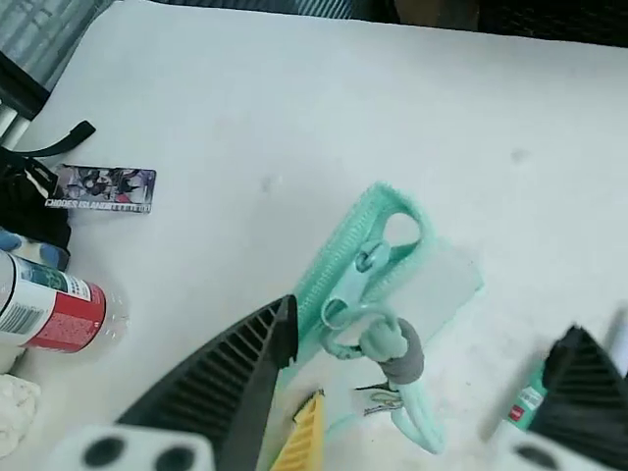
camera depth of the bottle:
330 millimeters.
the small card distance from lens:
451 millimeters.
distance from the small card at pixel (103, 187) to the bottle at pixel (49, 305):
158 millimeters.
